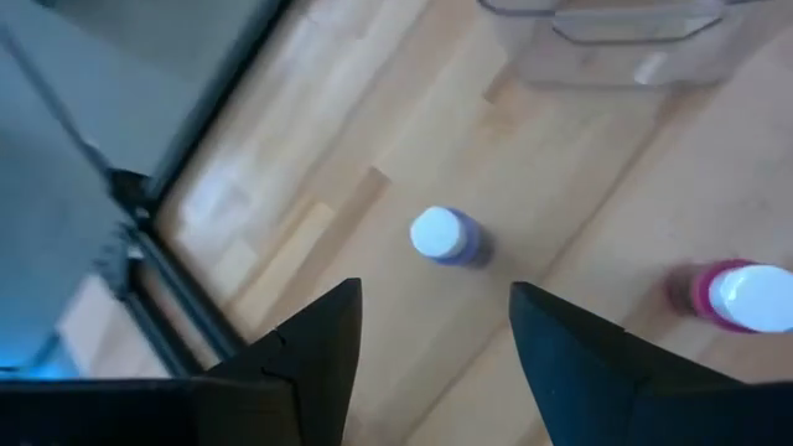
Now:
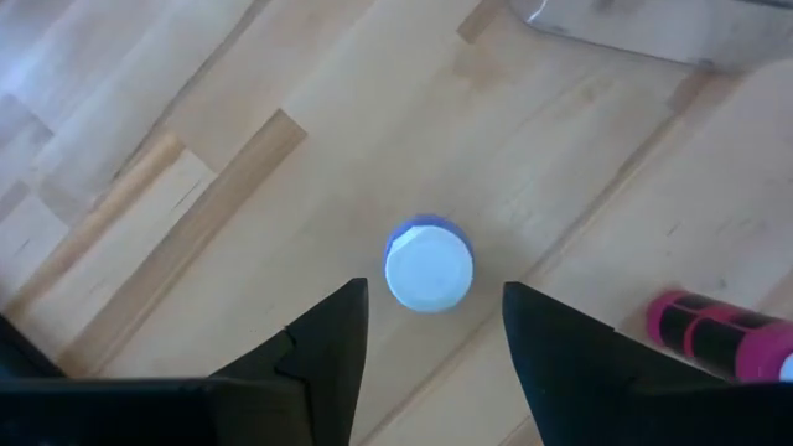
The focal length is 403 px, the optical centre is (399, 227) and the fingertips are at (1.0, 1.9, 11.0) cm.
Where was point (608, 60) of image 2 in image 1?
[597, 96]
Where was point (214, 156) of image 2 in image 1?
[334, 202]
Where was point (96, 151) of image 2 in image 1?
[270, 209]
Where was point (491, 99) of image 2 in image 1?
[511, 140]
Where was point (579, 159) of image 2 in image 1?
[582, 172]
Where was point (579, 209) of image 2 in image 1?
[587, 211]
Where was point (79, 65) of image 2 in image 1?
[265, 157]
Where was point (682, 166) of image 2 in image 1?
[674, 164]
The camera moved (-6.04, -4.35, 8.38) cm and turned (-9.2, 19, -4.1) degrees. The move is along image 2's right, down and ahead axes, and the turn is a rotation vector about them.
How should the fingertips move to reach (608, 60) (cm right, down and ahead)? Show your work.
Match in image 1: (597, 96)
Lens distortion: small
Corrected for the turn = (597, 96) rotated by (9.2, -19, 4.1) degrees = (467, 47)
Shift in x = 467 - 608 = -141 px
Pixels from centre = 467 - 399 = 68 px
Depth = (focal length * move right - pixels from centre * move ahead) / shift = (403 * (-6.04) - 68 * 8.38) / (-141) = (-2434.12 - 569.84) / (-141) = -3003.96 / (-141) = 21.3 cm
Right of the camera: about 11.2 cm
Down from the camera: about -8.9 cm
From the fingertips = (right, down, depth) - fingertips = (11.2, -8.9, 21.3) - (1.0, 1.9, 11.0) = (10.2, -10.8, 10.3) cm
Between the fingers? no
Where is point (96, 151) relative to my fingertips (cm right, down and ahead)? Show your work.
Match in image 1: (270, 209)
Lens distortion: small
Corrected for the turn = (270, 209) rotated by (9.2, -19, 4.1) degrees = (97, 116)
Shift in y = 116 - 151 = -35 px
Pixels from centre = 116 - 227 = -111 px
Depth = (focal length * move down - pixels from centre * move ahead) / shift = (403 * (-4.35) - (-111) * 8.38) / (-35) = (-1753.05 - (-930.18)) / (-35) = -822.87 / (-35) = 23.5 cm
Right of the camera: about -18.0 cm
Down from the camera: about -4.4 cm
From the fingertips = (right, down, depth) - fingertips = (-18.0, -4.4, 23.5) - (1.0, 1.9, 11.0) = (-19.0, -6.3, 12.5) cm
Between the fingers? no
